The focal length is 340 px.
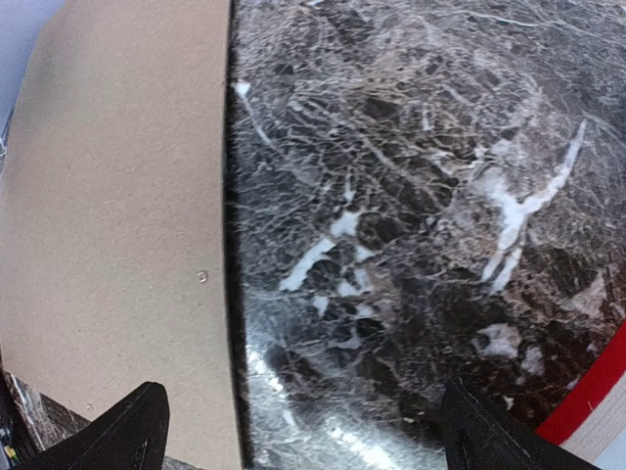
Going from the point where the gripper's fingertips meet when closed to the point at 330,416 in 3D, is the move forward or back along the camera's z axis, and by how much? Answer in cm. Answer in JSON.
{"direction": "forward", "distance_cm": 1.8}

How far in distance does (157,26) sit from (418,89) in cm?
16.5

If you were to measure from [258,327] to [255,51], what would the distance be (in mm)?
121

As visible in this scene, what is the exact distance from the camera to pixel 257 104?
0.135 metres

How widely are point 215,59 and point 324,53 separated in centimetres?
5.5

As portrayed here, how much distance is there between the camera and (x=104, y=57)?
19.1cm

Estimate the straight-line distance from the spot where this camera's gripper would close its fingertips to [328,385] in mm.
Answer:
21

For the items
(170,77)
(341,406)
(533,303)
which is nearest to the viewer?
(533,303)

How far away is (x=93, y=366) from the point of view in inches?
6.46

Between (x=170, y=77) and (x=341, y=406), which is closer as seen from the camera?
(x=341, y=406)

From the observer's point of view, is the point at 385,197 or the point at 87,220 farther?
the point at 87,220

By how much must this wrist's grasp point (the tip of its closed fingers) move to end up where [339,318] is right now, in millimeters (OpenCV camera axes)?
(12, -23, 21)

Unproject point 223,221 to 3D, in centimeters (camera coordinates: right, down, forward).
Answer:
(-3.3, -0.6, 13.4)

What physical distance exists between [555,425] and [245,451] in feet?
0.404

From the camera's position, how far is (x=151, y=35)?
17.0cm

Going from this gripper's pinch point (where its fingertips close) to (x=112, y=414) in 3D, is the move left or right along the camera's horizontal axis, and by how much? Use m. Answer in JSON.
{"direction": "left", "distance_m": 0.050}

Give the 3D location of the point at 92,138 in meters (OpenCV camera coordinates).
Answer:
(-0.136, -0.062, 0.180)

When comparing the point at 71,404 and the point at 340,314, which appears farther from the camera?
the point at 71,404

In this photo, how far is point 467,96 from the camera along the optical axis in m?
0.103

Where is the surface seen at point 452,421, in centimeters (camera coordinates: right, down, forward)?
(4.6, 5.8, 8.7)

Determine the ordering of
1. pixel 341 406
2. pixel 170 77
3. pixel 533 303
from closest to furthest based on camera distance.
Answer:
1. pixel 533 303
2. pixel 341 406
3. pixel 170 77

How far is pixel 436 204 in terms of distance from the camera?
0.105 metres

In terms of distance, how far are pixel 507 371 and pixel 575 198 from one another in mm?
62

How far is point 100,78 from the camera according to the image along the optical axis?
0.188 meters

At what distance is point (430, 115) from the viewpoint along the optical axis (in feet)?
0.353

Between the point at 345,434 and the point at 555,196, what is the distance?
112 millimetres

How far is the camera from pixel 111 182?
0.165m
